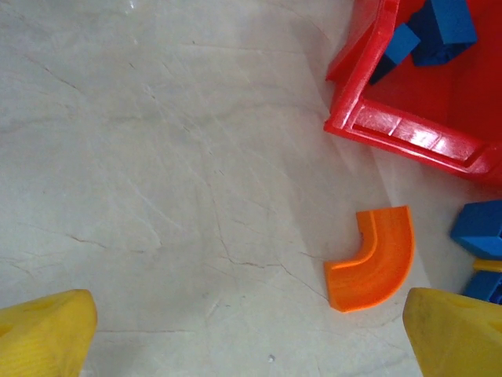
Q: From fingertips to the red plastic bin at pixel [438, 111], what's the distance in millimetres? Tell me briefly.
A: approx 248 mm
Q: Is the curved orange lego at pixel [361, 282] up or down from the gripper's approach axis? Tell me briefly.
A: Shift down.
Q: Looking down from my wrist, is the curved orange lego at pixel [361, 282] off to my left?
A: No.
